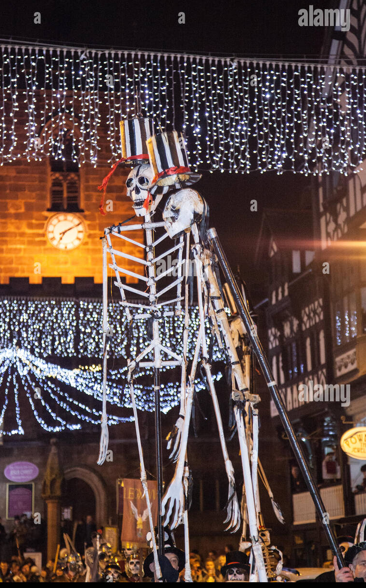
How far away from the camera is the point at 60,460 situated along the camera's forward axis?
56.5 feet

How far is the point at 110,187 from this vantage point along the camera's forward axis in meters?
16.8

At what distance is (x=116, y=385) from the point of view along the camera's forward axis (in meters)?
15.8

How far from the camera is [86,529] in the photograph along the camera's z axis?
16.8m

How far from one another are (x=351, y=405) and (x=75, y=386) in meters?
5.12

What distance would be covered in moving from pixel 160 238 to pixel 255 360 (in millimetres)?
1352

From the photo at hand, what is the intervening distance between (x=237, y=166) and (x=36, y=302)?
5.28 metres

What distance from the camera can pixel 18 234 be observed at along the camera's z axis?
613 inches

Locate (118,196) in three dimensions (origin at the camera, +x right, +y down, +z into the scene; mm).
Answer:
(-1205, -1830, 16665)

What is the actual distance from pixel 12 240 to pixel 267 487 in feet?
32.0

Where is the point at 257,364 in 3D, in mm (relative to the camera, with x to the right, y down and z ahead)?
(711, 672, 8565)

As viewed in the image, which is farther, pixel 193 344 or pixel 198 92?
pixel 193 344

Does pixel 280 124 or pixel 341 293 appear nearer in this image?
pixel 280 124

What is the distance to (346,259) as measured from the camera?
13258mm

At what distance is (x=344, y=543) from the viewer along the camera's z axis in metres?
7.33

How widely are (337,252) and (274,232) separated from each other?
1.91 m

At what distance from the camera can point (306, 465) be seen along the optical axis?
20.1ft

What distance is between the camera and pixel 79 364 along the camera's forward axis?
1644cm

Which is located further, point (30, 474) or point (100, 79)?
point (30, 474)

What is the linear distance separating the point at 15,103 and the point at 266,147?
281 cm

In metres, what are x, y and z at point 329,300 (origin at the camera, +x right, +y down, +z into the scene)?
(2.36, 0.10, 14.41)
